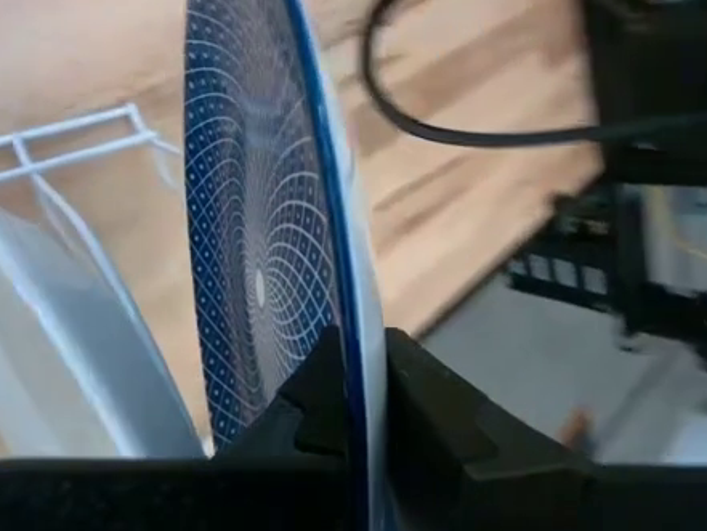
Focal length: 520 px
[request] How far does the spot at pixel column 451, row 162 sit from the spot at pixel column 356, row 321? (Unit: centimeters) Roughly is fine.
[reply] 47
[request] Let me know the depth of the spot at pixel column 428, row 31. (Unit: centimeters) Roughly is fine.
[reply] 47
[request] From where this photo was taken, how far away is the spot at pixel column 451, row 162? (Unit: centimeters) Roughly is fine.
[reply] 52
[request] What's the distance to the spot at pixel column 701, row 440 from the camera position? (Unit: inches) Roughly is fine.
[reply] 129
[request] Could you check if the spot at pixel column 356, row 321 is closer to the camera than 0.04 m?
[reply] nope
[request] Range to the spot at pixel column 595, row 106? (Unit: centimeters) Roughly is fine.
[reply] 67
